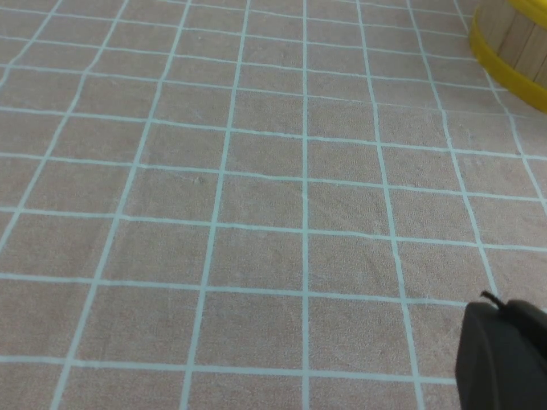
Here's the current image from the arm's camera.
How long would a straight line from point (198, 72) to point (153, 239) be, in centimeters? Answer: 15.3 centimeters.
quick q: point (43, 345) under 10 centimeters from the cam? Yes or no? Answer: No.
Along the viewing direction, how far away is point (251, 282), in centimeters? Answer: 24.8 centimeters.
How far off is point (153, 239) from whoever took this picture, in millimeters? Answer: 262 millimeters.
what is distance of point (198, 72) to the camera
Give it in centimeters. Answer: 36.7 centimeters.
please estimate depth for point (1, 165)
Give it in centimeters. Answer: 28.8 centimeters.
